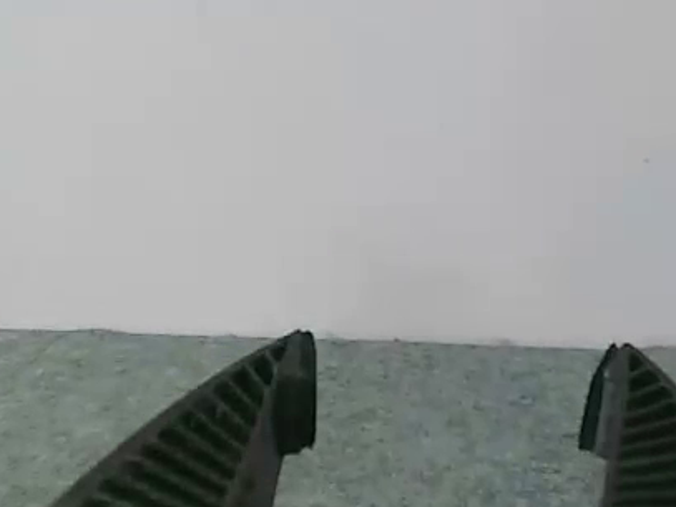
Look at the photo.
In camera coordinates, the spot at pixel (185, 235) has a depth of 55.1 cm.
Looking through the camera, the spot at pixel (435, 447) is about 42.9 cm away.
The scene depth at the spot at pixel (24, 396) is 52.3 cm.
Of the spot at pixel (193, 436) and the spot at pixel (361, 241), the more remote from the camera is the spot at pixel (361, 241).
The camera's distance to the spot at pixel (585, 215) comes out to 47.6 cm.
